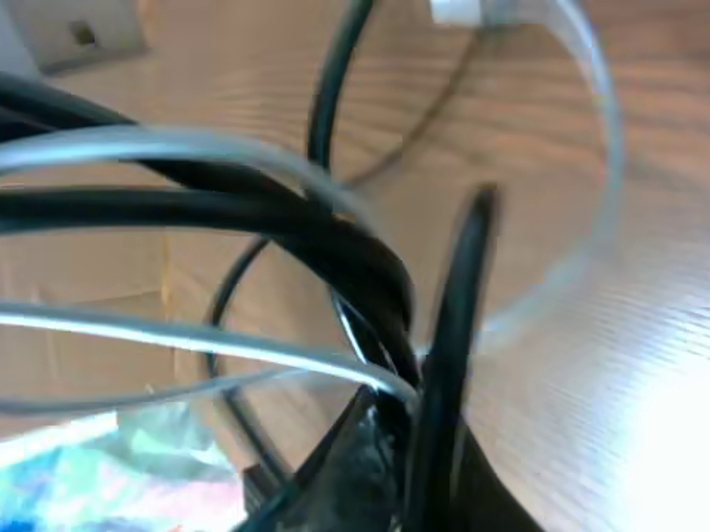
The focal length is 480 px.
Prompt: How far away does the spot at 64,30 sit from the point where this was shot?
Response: Maybe 71.3 cm.

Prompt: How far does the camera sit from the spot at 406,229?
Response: Around 32.1 cm.

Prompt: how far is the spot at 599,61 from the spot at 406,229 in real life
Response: I get 15.6 cm.

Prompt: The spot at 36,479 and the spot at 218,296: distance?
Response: The distance is about 50.1 cm.

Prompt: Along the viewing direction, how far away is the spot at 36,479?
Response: It's roughly 84.1 cm from the lens.

